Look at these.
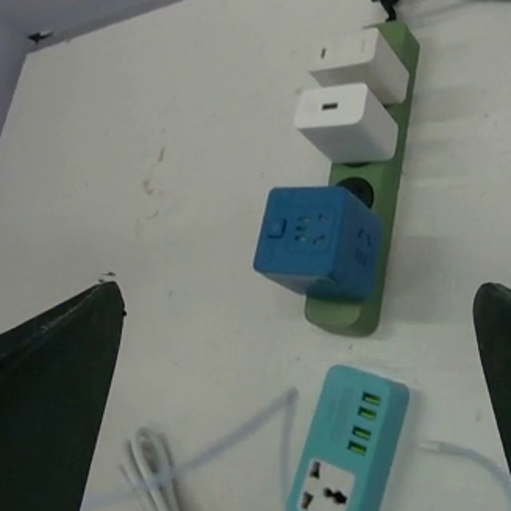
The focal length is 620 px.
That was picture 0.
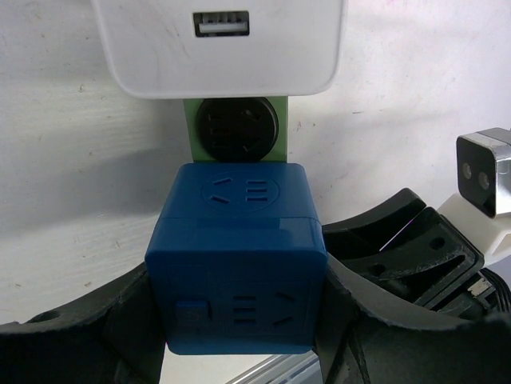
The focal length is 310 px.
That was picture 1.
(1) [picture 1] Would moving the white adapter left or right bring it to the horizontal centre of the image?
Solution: right
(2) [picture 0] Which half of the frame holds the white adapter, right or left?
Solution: right
